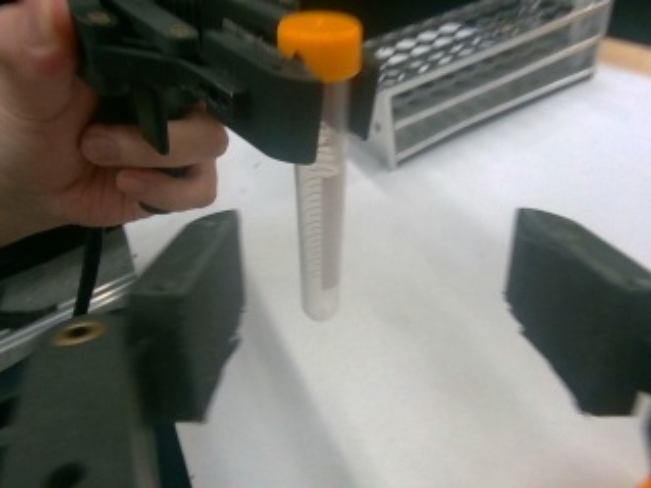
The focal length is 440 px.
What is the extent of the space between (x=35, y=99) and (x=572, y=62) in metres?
0.440

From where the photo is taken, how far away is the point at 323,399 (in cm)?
23.6

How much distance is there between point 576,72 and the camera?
0.420 m

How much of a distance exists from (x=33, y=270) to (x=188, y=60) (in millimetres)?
1491

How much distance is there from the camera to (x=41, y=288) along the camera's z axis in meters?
1.298

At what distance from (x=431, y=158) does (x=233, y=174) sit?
0.602 feet

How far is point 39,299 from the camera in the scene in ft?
4.170

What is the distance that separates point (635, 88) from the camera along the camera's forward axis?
40.4 cm

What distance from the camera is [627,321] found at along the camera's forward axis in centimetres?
7.1

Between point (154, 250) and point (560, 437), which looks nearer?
point (560, 437)

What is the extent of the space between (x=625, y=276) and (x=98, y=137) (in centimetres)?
18.9

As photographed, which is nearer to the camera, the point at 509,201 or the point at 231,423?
the point at 231,423

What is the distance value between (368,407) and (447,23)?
35.7cm

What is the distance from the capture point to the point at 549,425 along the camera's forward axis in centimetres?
20.3

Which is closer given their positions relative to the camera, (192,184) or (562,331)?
(562,331)

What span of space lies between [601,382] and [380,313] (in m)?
0.196

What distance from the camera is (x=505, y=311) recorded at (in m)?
0.254

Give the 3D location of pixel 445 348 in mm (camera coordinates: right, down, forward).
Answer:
(67, 58, 244)

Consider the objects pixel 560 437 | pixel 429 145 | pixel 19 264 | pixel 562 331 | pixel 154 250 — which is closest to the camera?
pixel 562 331

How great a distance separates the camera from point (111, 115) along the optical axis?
19.1cm

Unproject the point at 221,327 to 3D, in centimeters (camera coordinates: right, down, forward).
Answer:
(-2.0, 1.6, 8.7)

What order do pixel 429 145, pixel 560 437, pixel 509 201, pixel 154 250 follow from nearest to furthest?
pixel 560 437 → pixel 509 201 → pixel 154 250 → pixel 429 145

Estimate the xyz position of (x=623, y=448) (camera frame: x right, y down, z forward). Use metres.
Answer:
(0.132, 0.091, 0.189)
